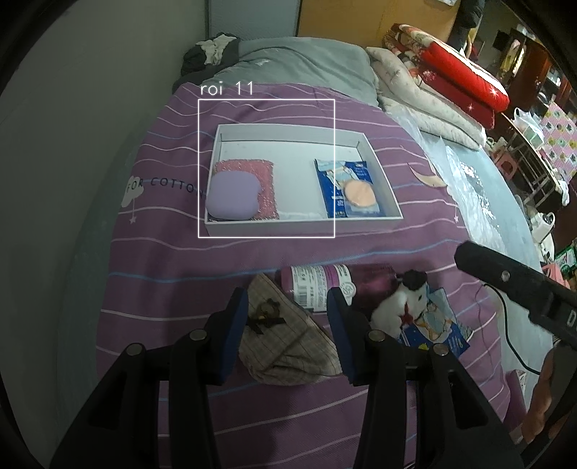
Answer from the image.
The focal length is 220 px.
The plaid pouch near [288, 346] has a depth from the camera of 17.5 centimeters.
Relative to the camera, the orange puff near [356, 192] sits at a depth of 32.2 centimeters.
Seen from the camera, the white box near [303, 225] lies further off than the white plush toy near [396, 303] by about 7.4 centimeters.
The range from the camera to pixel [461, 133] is 64.9 centimeters.
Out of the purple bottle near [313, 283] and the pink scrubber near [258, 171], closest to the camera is the purple bottle.
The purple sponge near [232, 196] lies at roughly 24.2 centimeters from the camera.
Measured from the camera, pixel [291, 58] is 56.6 centimeters away.
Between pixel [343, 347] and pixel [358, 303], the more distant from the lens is pixel [358, 303].
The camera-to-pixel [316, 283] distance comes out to 21.7 centimeters.
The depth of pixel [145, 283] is 19.3 centimeters.
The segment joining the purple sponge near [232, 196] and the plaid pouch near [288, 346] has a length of 16.7 centimeters.
